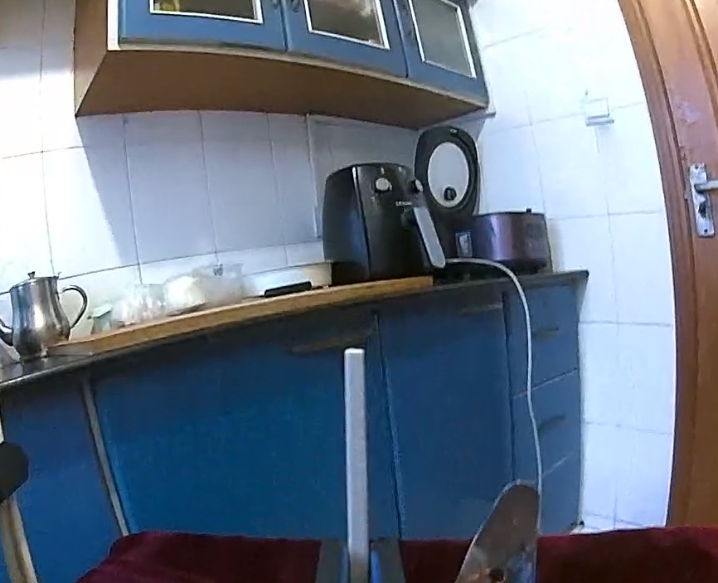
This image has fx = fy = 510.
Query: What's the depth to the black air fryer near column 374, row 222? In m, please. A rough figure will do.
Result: 1.12
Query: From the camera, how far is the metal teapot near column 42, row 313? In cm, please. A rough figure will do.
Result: 83
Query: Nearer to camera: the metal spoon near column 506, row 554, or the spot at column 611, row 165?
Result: metal spoon near column 506, row 554
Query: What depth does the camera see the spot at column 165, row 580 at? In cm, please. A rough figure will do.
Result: 36
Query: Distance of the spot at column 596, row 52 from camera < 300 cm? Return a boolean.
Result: True
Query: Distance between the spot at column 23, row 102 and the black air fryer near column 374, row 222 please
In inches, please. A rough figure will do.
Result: 34
